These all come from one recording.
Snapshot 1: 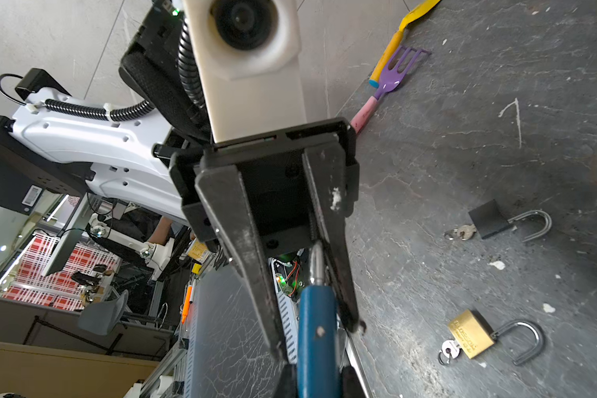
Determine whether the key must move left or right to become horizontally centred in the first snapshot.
Left.
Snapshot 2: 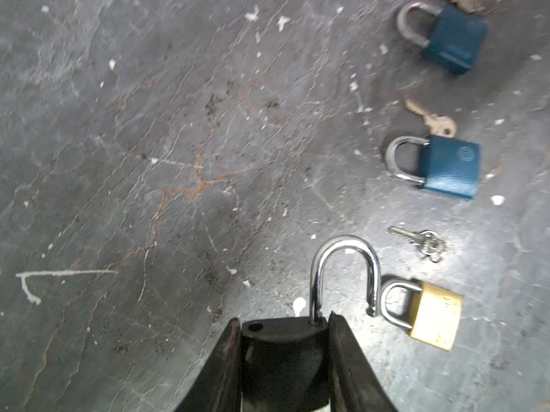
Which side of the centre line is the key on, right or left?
Right.
